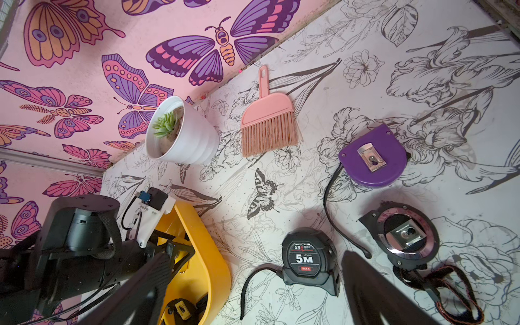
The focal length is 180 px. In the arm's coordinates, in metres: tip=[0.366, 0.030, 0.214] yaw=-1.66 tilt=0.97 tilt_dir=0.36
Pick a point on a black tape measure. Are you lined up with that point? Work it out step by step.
Black tape measure: pixel (309, 255)
Where the gripper would land, going straight down: (328, 248)
Offset right in the image ≈ -0.023 m
Offset up in the image ≈ -0.009 m
Image right, in the arm's axes = (cos(yaw), sin(yaw)) = (cos(-1.66), sin(-1.66)) = (-0.089, -0.996)
Image up, in the arm's axes = (-sin(yaw), cos(yaw)) = (0.996, -0.089)
Move = offset right × image right + offset up × image up = -0.023 × (-0.089, -0.996) + (-0.009) × (0.996, -0.089) = (-0.007, 0.024) m
Target = tip + move = (0.366, 0.030) + (-0.007, 0.024) = (0.359, 0.054) m
Length of the move = √((-0.007)² + 0.024²) = 0.025 m
Lined up (within 0.02 m)? 0.025 ≥ 0.02, so no
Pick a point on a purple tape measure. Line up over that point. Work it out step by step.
Purple tape measure: pixel (372, 159)
Where the gripper would land, going straight down: (328, 248)
Offset right in the image ≈ 0.066 m
Offset up in the image ≈ 0.096 m
Image right, in the arm's axes = (cos(yaw), sin(yaw)) = (cos(-1.66), sin(-1.66)) = (-0.089, -0.996)
Image up, in the arm's axes = (-sin(yaw), cos(yaw)) = (0.996, -0.089)
Move = offset right × image right + offset up × image up = 0.066 × (-0.089, -0.996) + 0.096 × (0.996, -0.089) = (0.090, -0.074) m
Target = tip + move = (0.366, 0.030) + (0.090, -0.074) = (0.456, -0.044) m
Length of the move = √(0.090² + (-0.074)²) = 0.117 m
Lined up already (within 0.02 m)? 0.117 ≥ 0.02, so no
